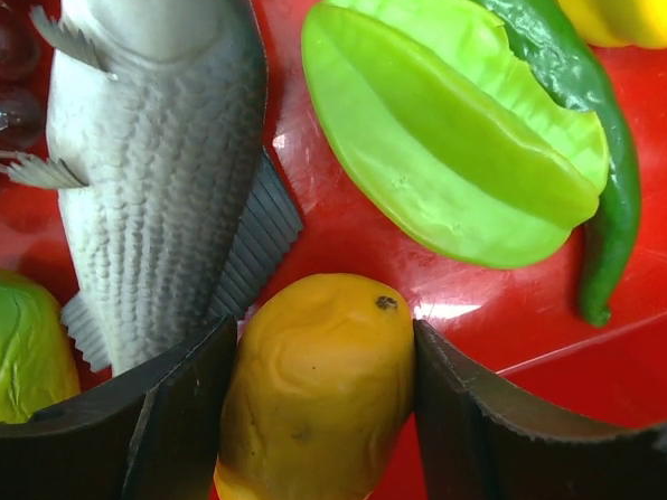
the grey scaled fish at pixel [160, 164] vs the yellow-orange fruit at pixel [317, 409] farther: The grey scaled fish
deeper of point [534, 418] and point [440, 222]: Point [440, 222]
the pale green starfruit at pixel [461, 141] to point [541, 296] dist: 0.088 m
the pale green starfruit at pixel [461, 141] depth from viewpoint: 0.111 m
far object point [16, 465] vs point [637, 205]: Point [637, 205]
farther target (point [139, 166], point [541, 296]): Point [541, 296]
